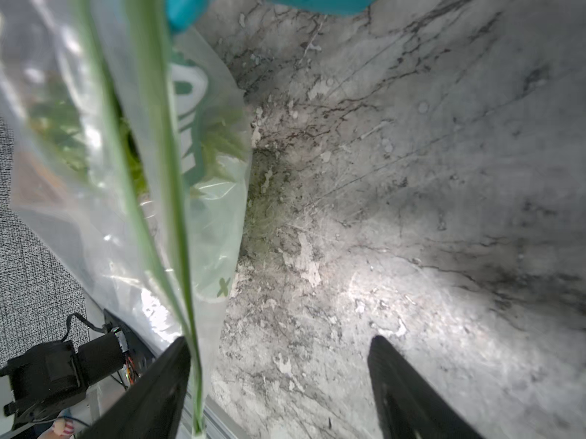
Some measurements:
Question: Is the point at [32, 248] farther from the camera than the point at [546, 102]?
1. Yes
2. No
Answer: 1

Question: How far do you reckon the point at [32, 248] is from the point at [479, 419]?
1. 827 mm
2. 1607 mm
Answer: 1

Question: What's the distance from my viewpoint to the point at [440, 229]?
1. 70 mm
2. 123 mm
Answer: 2

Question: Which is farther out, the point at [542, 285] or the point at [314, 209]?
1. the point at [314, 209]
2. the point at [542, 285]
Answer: 1

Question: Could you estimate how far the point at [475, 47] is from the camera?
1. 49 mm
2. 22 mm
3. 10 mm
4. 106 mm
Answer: 4

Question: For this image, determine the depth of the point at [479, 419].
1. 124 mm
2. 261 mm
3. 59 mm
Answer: 1

